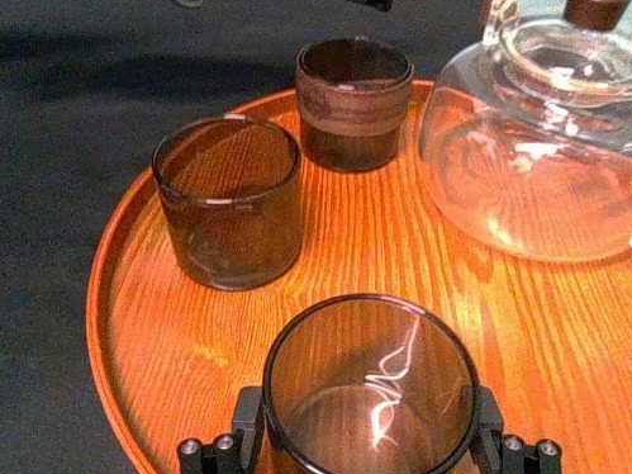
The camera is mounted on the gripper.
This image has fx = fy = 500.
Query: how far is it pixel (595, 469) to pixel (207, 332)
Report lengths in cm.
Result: roughly 17.1 cm
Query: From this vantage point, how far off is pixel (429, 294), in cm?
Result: Around 24.7 cm.
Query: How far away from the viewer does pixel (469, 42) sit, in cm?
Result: Depth: 47.2 cm.
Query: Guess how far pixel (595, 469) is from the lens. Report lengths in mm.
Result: About 182 mm.
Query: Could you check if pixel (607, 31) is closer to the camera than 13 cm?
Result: no
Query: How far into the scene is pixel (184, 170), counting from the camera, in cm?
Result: 25.2 cm, roughly.
